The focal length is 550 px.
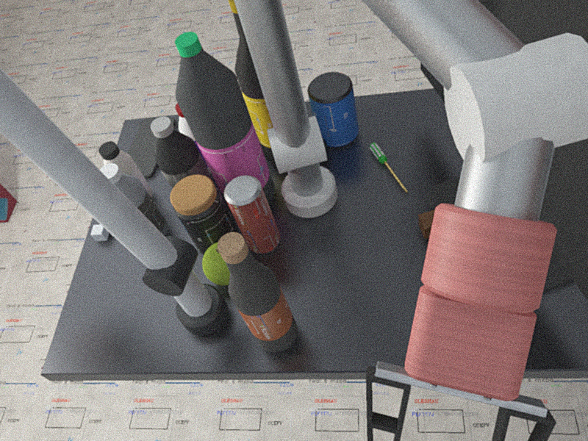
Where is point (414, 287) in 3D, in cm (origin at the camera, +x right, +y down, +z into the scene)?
(17.0, 9.4, 77.6)

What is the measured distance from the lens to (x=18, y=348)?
170.2 cm

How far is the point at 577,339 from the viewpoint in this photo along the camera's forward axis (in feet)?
2.27

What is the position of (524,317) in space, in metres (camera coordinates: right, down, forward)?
(0.141, 0.059, 0.338)

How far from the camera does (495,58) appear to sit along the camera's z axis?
326mm

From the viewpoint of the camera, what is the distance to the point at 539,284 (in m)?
0.33

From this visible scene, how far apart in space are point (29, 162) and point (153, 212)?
5.196 ft

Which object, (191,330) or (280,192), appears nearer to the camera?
(191,330)

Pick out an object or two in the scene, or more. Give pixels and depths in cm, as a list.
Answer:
- can [252,213]: 77.0 cm
- bottle [257,295]: 64.0 cm
- screwdriver [384,161]: 90.6 cm

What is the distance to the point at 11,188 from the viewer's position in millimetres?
2132

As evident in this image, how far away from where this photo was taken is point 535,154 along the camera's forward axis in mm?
322

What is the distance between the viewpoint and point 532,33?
0.56 metres

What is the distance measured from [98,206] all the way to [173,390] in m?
1.07

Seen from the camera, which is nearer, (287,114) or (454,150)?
(287,114)

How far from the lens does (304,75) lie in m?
2.19

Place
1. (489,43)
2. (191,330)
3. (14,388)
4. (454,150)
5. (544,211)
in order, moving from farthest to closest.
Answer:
1. (14,388)
2. (454,150)
3. (191,330)
4. (544,211)
5. (489,43)

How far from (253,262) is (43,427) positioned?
1.24 meters

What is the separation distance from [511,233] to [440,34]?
13.0cm
